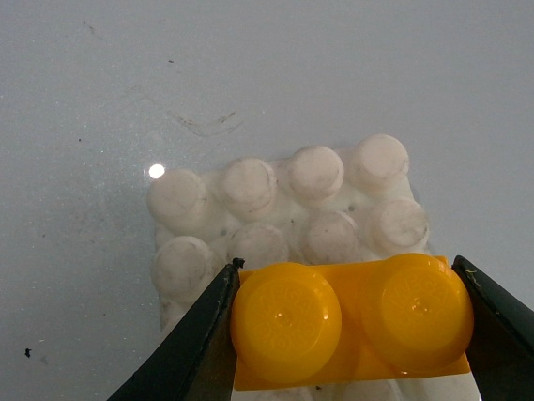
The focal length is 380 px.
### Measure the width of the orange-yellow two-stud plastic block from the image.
2.8 cm.

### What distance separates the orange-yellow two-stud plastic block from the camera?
8.5 cm.

